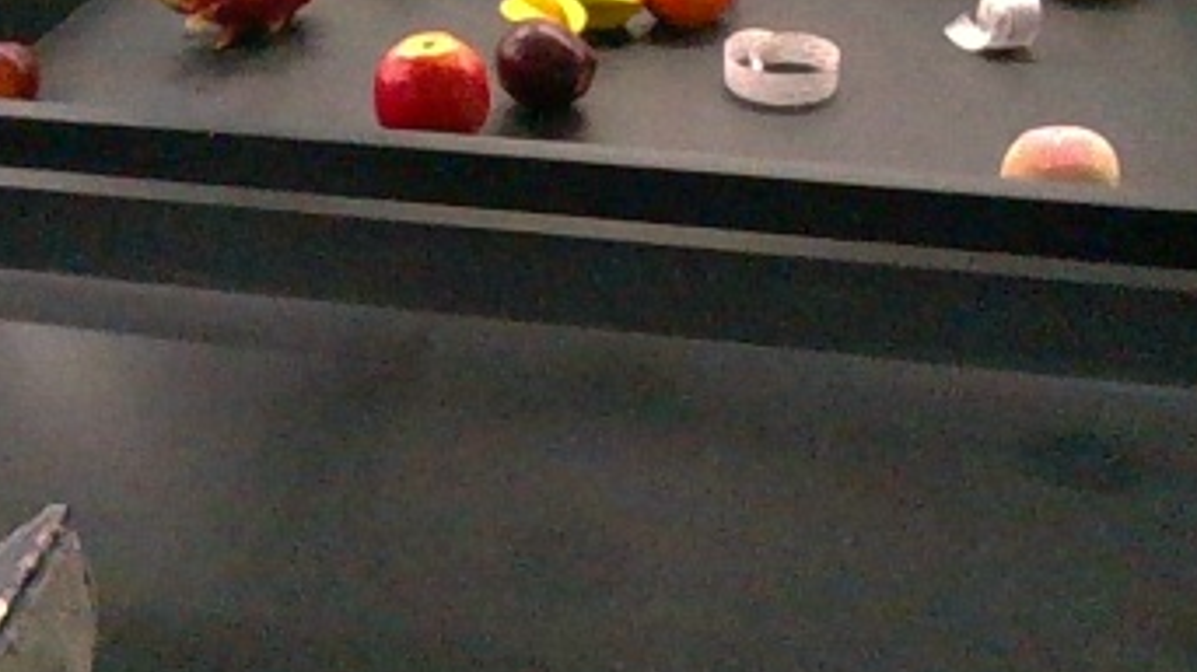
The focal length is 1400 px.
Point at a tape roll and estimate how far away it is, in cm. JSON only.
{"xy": [775, 71], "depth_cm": 118.4}
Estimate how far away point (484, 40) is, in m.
1.269
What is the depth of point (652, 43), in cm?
126.4
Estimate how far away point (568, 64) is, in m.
1.128
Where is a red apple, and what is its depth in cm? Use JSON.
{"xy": [432, 82], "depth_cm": 108.7}
